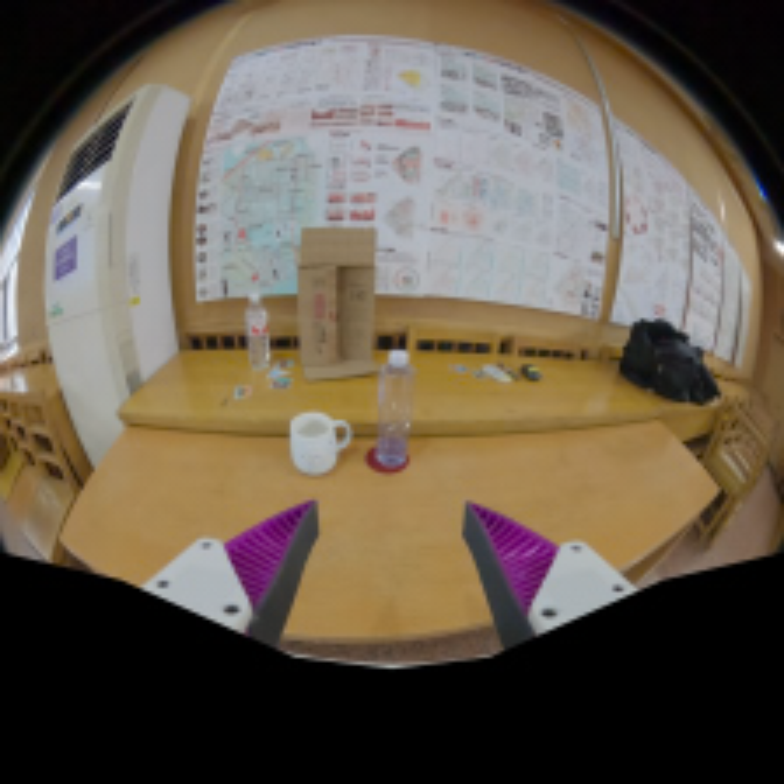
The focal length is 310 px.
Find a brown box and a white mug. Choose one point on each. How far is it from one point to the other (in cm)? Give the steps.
Brown box: pixel (337, 299), depth ≈ 86.1 cm
White mug: pixel (313, 446), depth ≈ 52.3 cm
Difference across the image ≈ 36.7 cm
Depth difference = 86.1 - 52.3 = 33.8 cm
Distance = √(difference across the image² + depth difference²) = √(36.7² + 33.8²) = 49.9 cm
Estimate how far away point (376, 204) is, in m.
0.875
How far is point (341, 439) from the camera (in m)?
0.661
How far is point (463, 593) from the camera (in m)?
0.365
